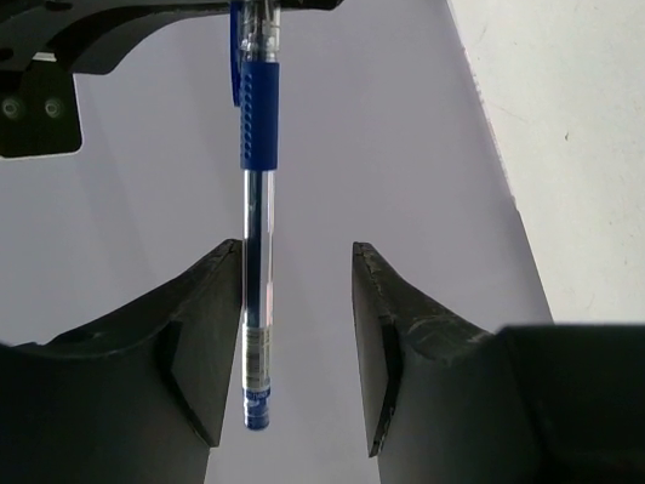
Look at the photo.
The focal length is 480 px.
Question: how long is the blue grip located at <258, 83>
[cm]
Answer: 2.8

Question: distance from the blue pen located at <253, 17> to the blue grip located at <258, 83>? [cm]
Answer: 1.6

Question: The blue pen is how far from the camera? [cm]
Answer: 11.9

